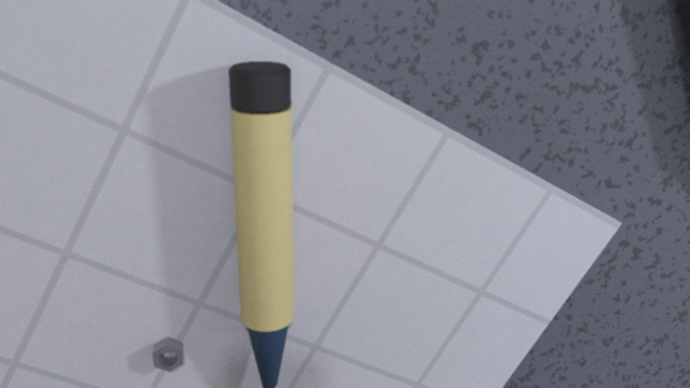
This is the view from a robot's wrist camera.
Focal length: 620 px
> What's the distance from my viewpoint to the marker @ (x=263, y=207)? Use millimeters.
Maybe 182 mm.
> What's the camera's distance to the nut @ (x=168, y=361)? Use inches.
The depth is 8.4 in.
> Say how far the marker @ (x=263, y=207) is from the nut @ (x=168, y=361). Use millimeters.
Approximately 72 mm.
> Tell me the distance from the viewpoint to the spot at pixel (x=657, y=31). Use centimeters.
20.3 cm.
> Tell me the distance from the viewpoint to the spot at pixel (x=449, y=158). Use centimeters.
About 20.5 cm from the camera.
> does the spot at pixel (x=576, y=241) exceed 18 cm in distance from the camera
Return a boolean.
true
